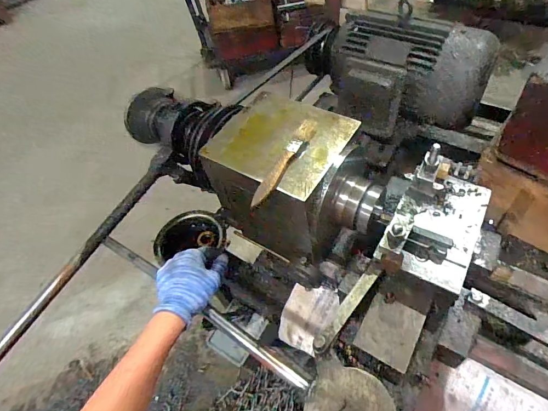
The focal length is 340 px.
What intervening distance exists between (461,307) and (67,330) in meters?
1.300

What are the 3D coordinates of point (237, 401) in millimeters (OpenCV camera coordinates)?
(-111, 638, 1193)

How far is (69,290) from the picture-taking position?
4.342 ft

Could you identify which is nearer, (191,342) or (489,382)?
(489,382)

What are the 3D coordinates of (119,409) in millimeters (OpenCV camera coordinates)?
(-156, 208, 391)

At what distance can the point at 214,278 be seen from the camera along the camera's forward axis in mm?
508

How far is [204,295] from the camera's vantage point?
0.493 metres

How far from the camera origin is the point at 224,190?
0.535 metres

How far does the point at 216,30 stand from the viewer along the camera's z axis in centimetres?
217.1

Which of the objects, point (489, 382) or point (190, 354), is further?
point (190, 354)

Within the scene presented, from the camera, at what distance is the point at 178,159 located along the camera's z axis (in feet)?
1.990

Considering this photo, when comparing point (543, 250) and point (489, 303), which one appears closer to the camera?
point (489, 303)

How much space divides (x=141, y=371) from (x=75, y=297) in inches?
42.29

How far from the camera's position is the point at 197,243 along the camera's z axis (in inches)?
27.99

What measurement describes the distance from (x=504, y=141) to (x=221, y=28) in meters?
2.080

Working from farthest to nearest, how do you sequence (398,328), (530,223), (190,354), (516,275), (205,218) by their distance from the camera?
(190,354)
(205,218)
(530,223)
(516,275)
(398,328)

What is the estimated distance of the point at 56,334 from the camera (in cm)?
125.4

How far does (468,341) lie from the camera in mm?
421

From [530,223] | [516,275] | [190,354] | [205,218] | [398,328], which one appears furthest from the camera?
[190,354]

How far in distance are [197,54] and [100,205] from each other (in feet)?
5.705

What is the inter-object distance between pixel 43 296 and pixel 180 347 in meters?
1.003

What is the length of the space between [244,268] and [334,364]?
0.333 metres

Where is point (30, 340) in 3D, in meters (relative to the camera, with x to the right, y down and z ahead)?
(-0.742, 0.408, 1.182)
